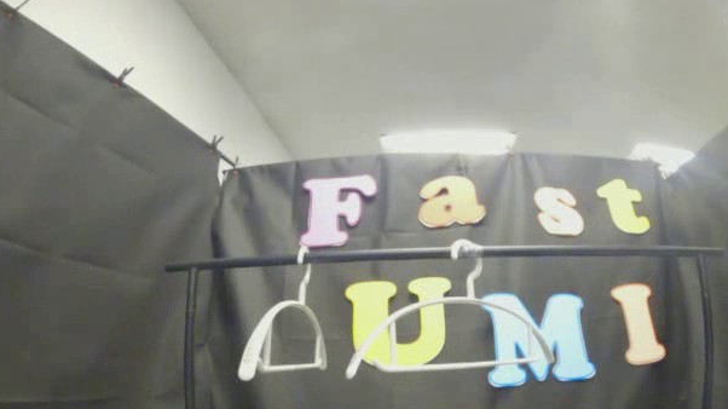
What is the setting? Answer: An indoor space enclosed by dark curtains
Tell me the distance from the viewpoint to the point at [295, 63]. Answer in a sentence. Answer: From the viewpoint of this photo, the point at [295, 63] is 251 cm away.
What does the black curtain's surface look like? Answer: The black curtain is plain with some creases and wrinkles.
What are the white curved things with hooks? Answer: They are white clothes hangers.
